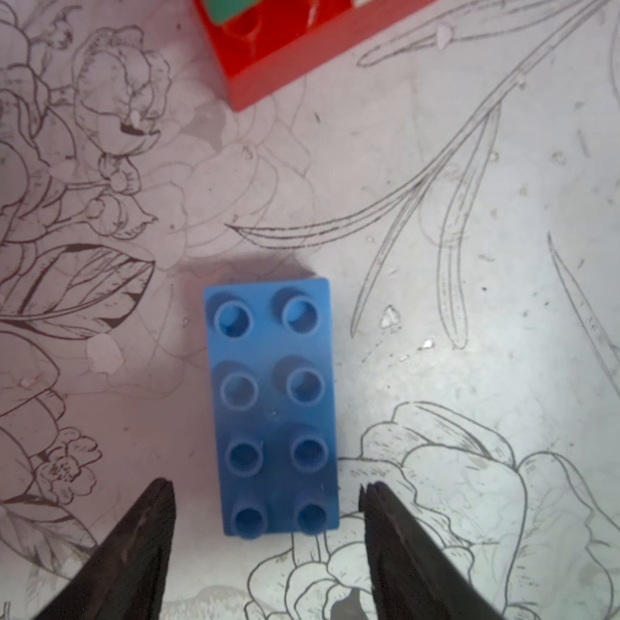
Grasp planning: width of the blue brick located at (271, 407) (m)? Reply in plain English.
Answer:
To fit around the blue brick located at (271, 407), the fingers should spread 0.031 m.
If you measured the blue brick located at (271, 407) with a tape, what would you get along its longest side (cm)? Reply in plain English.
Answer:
Measured along its longest side, the blue brick located at (271, 407) is about 6.3 cm.
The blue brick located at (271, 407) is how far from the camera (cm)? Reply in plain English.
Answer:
From the lens, the blue brick located at (271, 407) is about 8.9 cm away.
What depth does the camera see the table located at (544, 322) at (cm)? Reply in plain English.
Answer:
Looking through the camera, the table located at (544, 322) is about 10.8 cm away.
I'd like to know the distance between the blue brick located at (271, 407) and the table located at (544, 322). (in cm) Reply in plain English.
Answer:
The blue brick located at (271, 407) and the table located at (544, 322) sit about 8.9 cm from each other.
